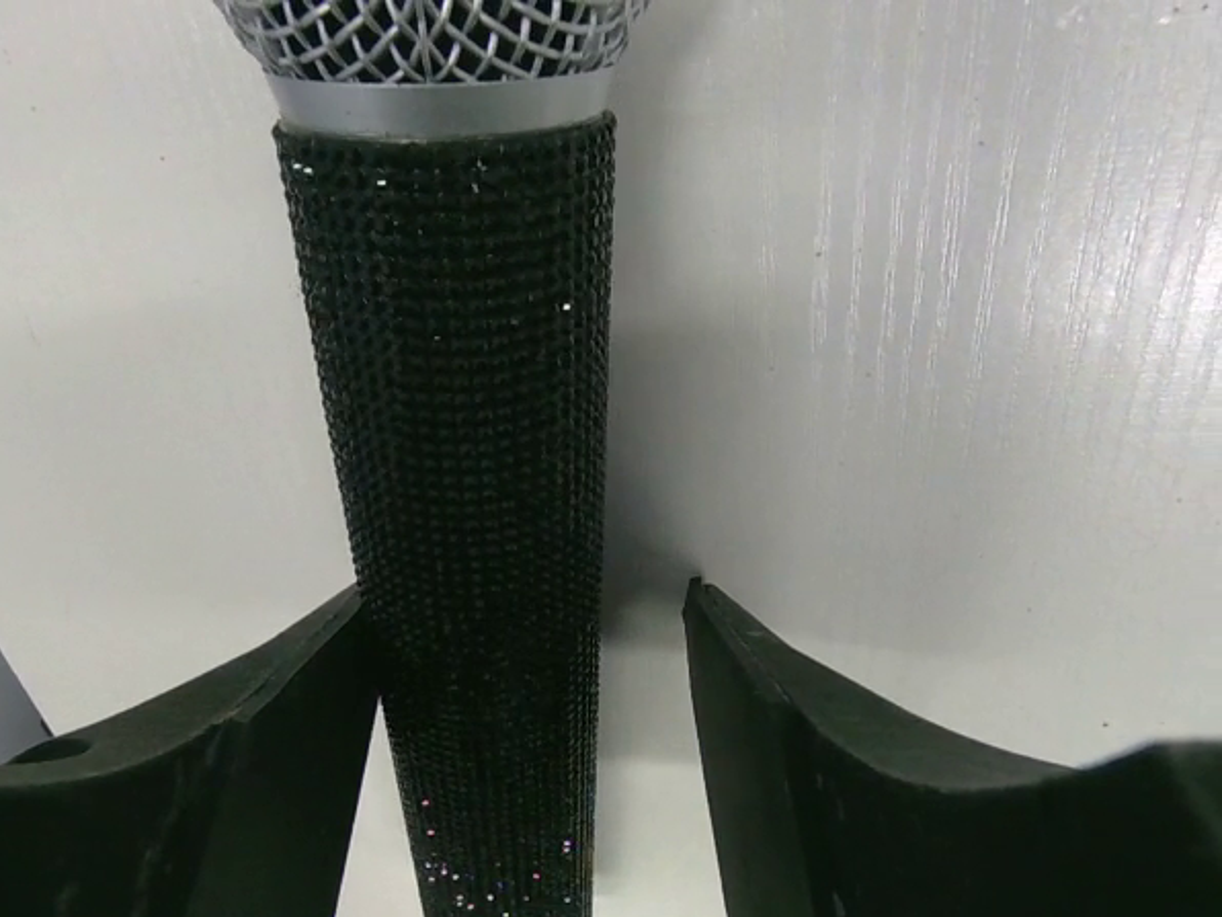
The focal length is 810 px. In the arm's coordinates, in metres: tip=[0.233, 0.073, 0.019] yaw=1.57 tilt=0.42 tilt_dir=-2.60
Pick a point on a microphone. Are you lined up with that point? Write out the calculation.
Microphone: pixel (445, 134)
Spot straight below the gripper: (536, 603)
Offset right in the picture ≈ 0.001 m
Offset up in the picture ≈ 0.082 m
Picture right, in the arm's axes = (cos(yaw), sin(yaw)) = (cos(1.57), sin(1.57)) = (0.001, 1.000)
Picture up, in the arm's axes = (-sin(yaw), cos(yaw)) = (-1.000, 0.001)
Move = offset right × picture right + offset up × picture up = 0.001 × (0.001, 1.000) + 0.082 × (-1.000, 0.001) = (-0.082, 0.001) m
Goal = tip + move = (0.233, 0.073) + (-0.082, 0.001) = (0.151, 0.074) m
Distance to move = √((-0.082)² + 0.001²) = 0.082 m
Lined up (within 0.02 m)? 0.082 ≥ 0.02, so no
